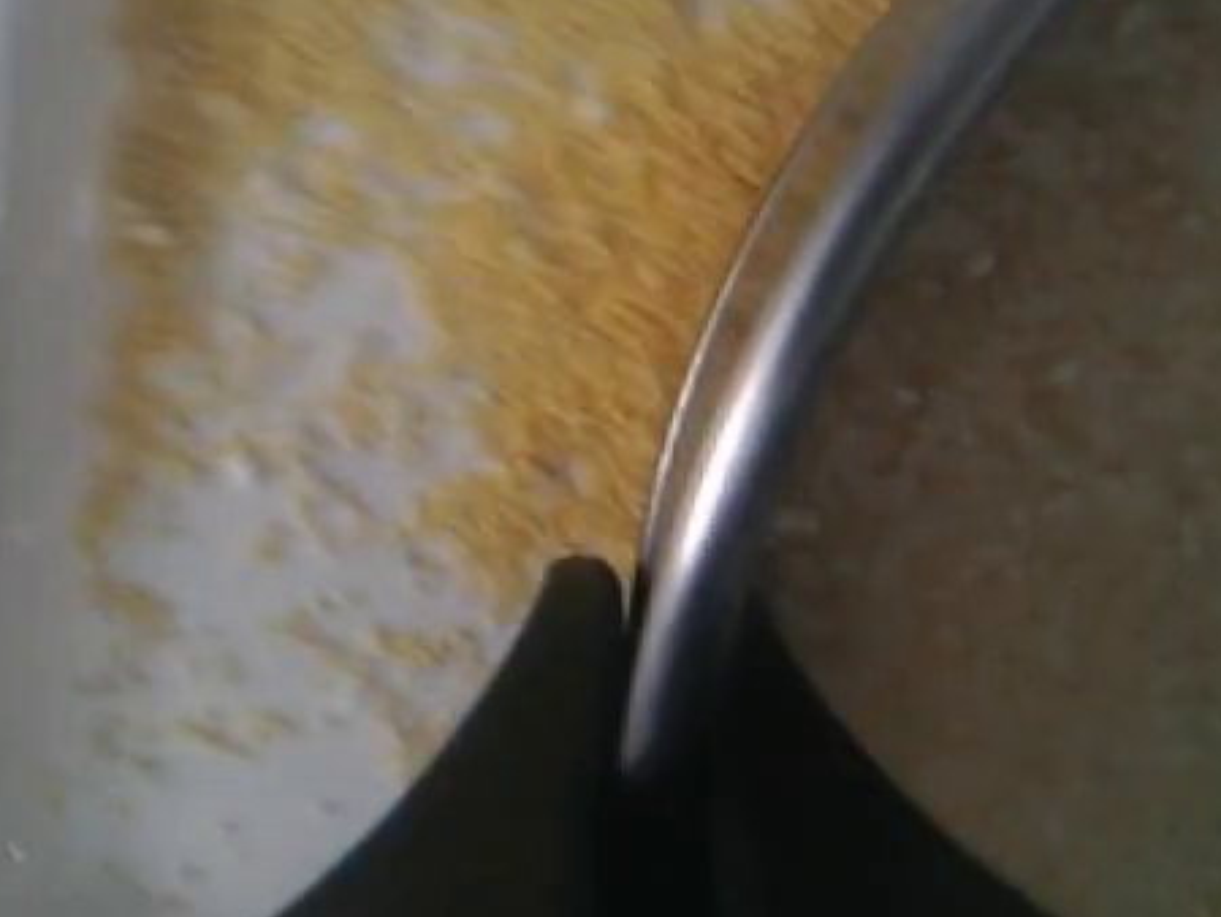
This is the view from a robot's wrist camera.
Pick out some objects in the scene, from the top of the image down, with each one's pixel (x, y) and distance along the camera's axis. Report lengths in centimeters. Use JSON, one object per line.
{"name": "yellow crumb", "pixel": [142, 611], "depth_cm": 15.5}
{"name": "yellow crumb", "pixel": [215, 736], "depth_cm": 16.1}

